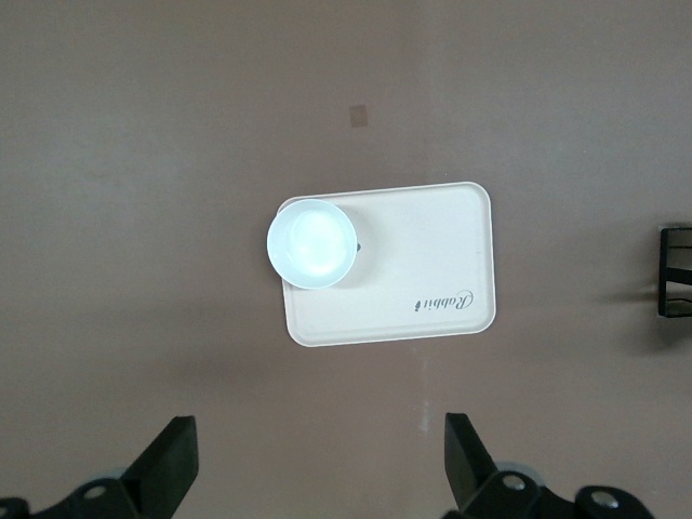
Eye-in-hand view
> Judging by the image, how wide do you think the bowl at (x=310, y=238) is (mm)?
120 millimetres
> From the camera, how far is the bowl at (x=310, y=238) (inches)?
23.1 inches.
